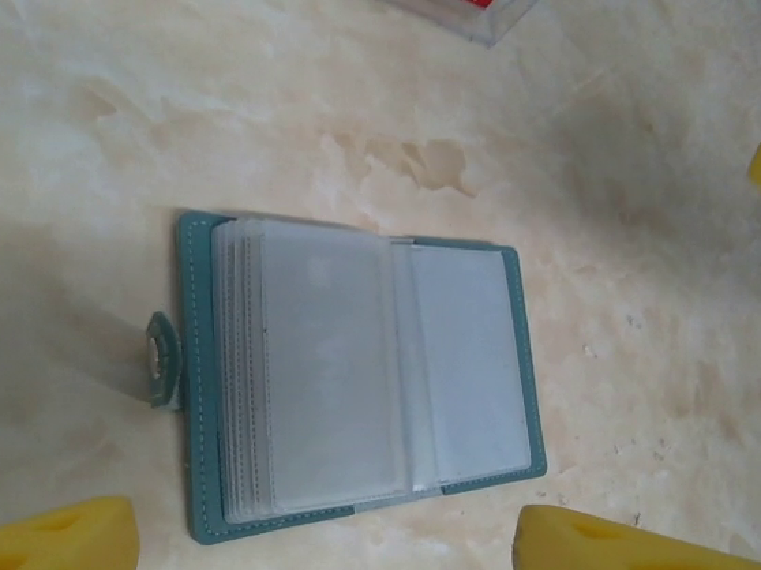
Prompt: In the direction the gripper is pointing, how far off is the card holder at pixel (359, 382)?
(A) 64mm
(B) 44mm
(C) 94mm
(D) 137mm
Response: C

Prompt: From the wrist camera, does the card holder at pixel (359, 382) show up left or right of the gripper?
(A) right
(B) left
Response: A

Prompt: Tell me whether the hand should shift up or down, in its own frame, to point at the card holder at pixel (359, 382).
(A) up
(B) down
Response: B

